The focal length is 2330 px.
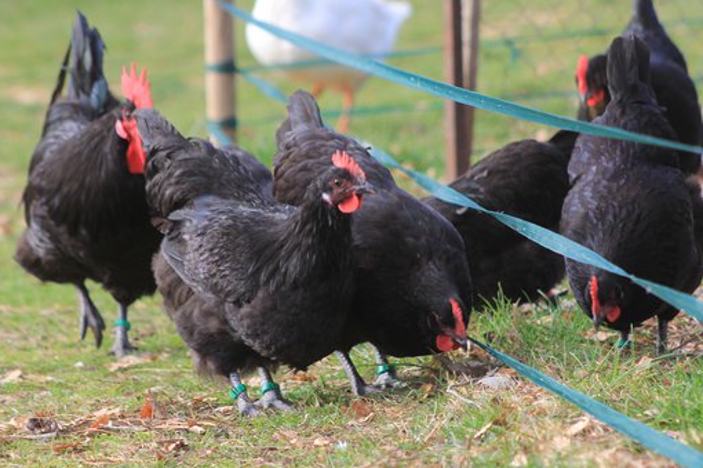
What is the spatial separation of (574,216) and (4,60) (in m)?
23.4

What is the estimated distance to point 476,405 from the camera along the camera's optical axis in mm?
8318

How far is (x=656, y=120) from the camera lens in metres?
9.97

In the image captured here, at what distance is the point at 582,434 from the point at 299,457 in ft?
3.91

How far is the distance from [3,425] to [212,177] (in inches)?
56.5

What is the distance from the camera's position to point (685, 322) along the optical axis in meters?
10.3

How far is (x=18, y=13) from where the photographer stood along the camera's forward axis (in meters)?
37.9

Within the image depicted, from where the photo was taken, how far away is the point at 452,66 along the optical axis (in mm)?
12951

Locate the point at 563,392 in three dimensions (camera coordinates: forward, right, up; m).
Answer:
(7.48, 0.68, -0.51)

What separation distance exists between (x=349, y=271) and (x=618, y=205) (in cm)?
122

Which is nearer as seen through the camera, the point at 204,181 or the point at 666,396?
the point at 666,396

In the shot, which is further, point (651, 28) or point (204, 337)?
point (651, 28)

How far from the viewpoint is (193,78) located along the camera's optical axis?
29.1 m

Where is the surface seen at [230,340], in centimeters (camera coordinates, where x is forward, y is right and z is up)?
(937, -49, -43)

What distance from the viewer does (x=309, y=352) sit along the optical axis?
343 inches

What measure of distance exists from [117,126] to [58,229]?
93cm

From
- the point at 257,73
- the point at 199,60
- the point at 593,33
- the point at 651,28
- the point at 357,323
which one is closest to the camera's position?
the point at 357,323

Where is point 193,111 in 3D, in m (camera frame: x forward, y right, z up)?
(24.93, -1.69, 1.31)

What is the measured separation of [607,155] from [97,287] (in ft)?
20.0

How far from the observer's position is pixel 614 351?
9.12m

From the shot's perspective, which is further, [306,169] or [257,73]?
[257,73]

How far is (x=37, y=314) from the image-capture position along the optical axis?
1382cm

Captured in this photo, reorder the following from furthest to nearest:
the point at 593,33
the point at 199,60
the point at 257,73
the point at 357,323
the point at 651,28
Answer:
1. the point at 199,60
2. the point at 257,73
3. the point at 593,33
4. the point at 651,28
5. the point at 357,323
